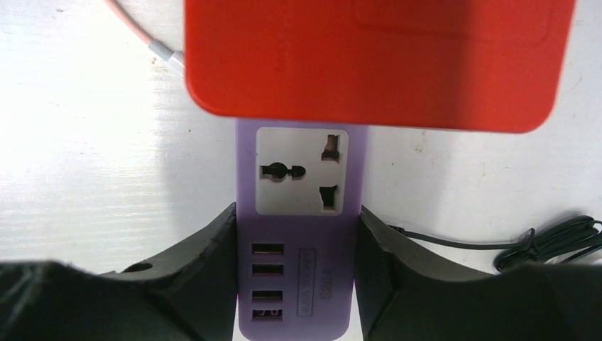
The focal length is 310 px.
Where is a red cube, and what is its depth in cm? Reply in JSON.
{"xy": [369, 64], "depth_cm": 6.0}
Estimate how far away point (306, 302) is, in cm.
12.6
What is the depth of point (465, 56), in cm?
6.1
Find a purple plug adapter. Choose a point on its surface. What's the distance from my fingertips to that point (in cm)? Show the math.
Where the fingertips would meet: at (298, 210), depth ~ 14.9 cm
Purple plug adapter: at (298, 234), depth ~ 11.7 cm
Ahead = object depth - fingertip depth = 11.7 - 14.9 = -3.2 cm
Right of the fingertips ~ 0.0 cm
Down from the fingertips ~ 0.6 cm
Distance = sqrt(ahead**2 + right**2 + down**2) = sqrt((-3.2)**2 + 0.0**2 + 0.6**2) = 3.3 cm
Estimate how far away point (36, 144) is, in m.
0.132
